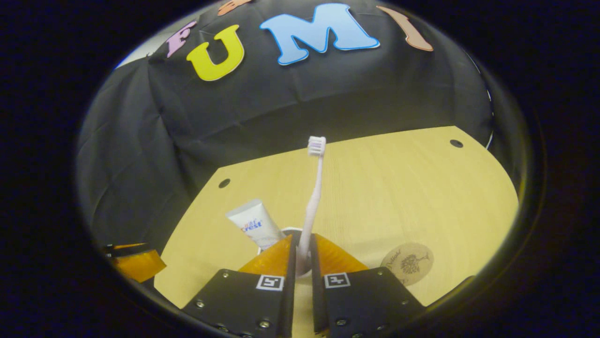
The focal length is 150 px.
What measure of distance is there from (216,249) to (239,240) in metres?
0.067

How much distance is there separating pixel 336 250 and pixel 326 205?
0.183 m

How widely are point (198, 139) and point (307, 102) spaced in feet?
1.966

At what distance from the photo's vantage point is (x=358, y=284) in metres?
0.061

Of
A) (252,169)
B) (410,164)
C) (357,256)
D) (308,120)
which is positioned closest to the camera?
(357,256)

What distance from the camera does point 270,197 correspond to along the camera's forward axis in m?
0.375

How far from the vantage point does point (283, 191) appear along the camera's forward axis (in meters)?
0.375

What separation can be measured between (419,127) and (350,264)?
545 mm

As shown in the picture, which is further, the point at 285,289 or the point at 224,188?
the point at 224,188

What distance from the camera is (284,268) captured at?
0.294 feet

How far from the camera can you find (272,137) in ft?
1.823

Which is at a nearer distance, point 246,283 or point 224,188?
point 246,283

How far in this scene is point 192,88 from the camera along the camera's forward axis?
1.424ft

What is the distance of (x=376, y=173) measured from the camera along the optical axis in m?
0.314

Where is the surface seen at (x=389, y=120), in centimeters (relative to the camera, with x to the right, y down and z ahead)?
(29.8, -22.8, 38.9)

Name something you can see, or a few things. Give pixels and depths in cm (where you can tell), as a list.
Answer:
- desktop [398,188]: 25.8 cm
- round coaster [407,263]: 14.0 cm
- toothpaste [253,223]
- cup [302,268]
- pink toothbrush [315,188]

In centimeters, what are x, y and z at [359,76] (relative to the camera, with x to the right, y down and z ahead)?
(17.9, -34.0, 30.8)

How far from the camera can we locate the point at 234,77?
0.389 metres
